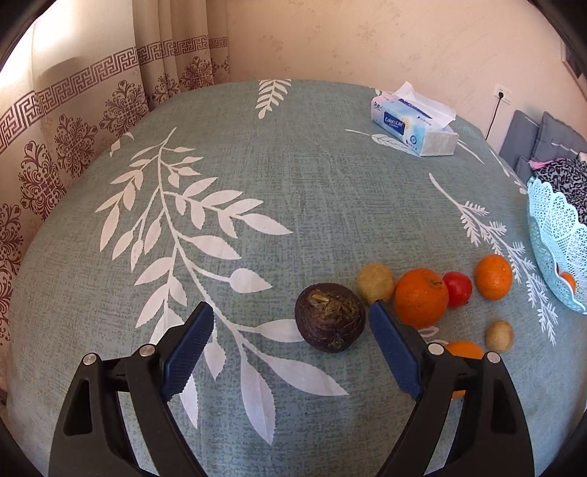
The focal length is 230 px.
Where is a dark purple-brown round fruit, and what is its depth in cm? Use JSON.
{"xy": [330, 317], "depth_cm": 11.4}
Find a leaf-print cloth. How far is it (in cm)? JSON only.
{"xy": [293, 183], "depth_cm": 20.9}
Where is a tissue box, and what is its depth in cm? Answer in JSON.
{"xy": [414, 124], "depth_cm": 24.0}
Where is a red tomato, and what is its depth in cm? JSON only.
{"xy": [457, 288], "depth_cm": 12.3}
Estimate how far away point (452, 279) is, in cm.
12.8
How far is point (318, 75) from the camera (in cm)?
82.3
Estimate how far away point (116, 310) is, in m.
0.126
